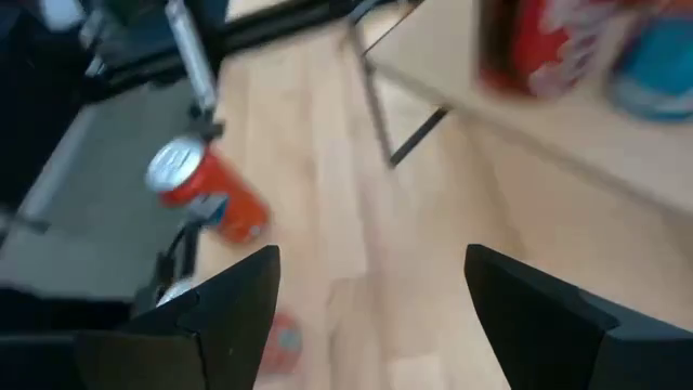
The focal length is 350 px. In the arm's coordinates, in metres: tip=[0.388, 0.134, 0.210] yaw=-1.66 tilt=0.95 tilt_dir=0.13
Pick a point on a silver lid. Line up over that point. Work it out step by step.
Silver lid: at (177, 160)
Spot straight below the gripper: (435, 357)
Offset right in the picture ≈ -0.194 m
Offset up in the picture ≈ 0.148 m
Picture right, in the arm's axes = (cos(yaw), sin(yaw)) = (cos(-1.66), sin(-1.66)) = (-0.089, -0.996)
Picture up, in the arm's axes = (-sin(yaw), cos(yaw)) = (0.996, -0.089)
Move = offset right × picture right + offset up × picture up = -0.194 × (-0.089, -0.996) + 0.148 × (0.996, -0.089) = (0.165, 0.180) m
Goal = tip + move = (0.388, 0.134) + (0.165, 0.180) = (0.553, 0.314) m
Length of the move = √(0.165² + 0.180²) = 0.244 m
Lined up before moving (within 0.02 m)? 0.244 ≥ 0.02, so no
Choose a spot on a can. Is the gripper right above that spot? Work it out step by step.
Can: at (196, 183)
Spot straight below the gripper: (435, 357)
Offset right in the picture ≈ -0.175 m
Offset up in the picture ≈ 0.127 m
Picture right, in the arm's axes = (cos(yaw), sin(yaw)) = (cos(-1.66), sin(-1.66)) = (-0.089, -0.996)
Picture up, in the arm's axes = (-sin(yaw), cos(yaw)) = (0.996, -0.089)
Move = offset right × picture right + offset up × picture up = -0.175 × (-0.089, -0.996) + 0.127 × (0.996, -0.089) = (0.142, 0.163) m
Goal = tip + move = (0.388, 0.134) + (0.142, 0.163) = (0.530, 0.297) m
Length of the move = √(0.142² + 0.163²) = 0.216 m
Lined up (within 0.02 m)? 0.216 ≥ 0.02, so no
